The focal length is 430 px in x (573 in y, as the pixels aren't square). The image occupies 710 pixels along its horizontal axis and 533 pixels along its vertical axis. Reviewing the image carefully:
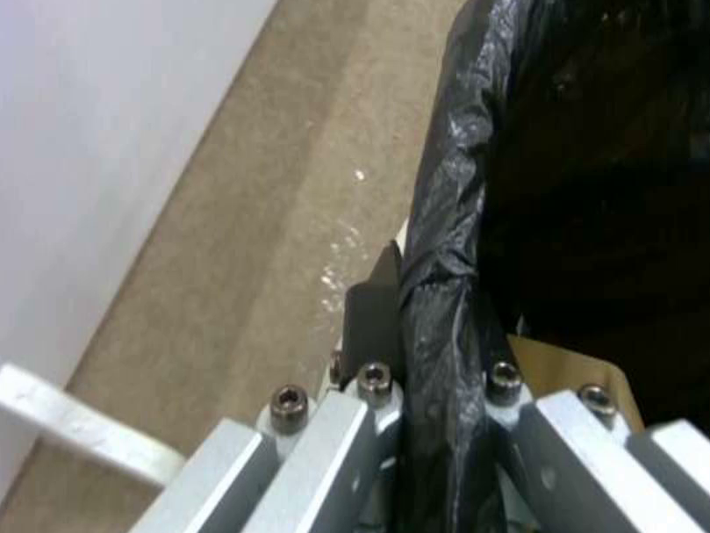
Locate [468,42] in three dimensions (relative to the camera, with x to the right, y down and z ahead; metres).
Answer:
(0.032, -0.047, 0.121)

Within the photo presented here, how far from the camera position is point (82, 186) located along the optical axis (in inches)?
15.03

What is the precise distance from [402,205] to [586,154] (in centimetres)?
40.0

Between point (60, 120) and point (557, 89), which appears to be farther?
point (60, 120)

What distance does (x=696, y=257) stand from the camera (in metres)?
0.196

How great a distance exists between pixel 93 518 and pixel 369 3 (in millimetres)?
663

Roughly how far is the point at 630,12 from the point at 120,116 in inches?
15.91

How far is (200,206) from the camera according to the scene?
544 mm

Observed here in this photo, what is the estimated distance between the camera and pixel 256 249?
531 millimetres

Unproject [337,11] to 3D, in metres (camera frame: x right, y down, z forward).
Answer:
(-0.027, -0.314, 0.719)

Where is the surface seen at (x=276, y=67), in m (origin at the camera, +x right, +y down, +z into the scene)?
(-0.115, -0.223, 0.654)

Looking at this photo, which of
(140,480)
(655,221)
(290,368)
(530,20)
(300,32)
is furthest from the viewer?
(300,32)

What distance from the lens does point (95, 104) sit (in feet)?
1.219

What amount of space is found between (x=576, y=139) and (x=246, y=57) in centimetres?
56.9

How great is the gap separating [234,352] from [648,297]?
0.391m

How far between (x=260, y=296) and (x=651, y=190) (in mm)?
404

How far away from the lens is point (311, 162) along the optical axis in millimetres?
590

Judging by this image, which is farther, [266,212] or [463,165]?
[266,212]

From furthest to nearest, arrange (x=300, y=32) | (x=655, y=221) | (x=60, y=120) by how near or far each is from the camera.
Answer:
1. (x=300, y=32)
2. (x=60, y=120)
3. (x=655, y=221)

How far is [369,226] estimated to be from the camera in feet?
1.834

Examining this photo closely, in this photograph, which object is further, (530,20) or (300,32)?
(300,32)

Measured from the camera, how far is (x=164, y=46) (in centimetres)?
44.2

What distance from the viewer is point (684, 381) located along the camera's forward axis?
8.51 inches
